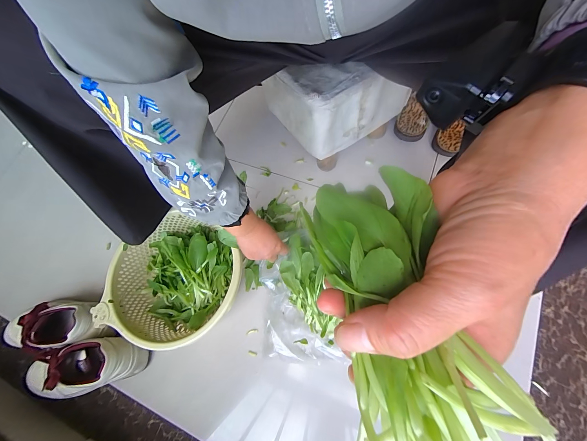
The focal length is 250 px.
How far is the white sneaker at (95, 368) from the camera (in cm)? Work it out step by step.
Edge pixels: (26, 388), (149, 351)
Actual size across the line of sight ≈ 27.7 cm
Size in the image = √((149 − 26)² + (388 − 351)²) = 128 px
Depth = focal length × actual size ÷ size in the image = 250 × 27.7 ÷ 128 = 54.1 cm
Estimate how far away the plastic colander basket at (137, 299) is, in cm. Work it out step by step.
Edge pixels: (196, 221), (140, 348)
Actual size across the line of sight ≈ 31.0 cm
Size in the image = √((196 − 140)² + (348 − 221)²) = 139 px
Depth = focal length × actual size ÷ size in the image = 250 × 31.0 ÷ 139 = 55.8 cm
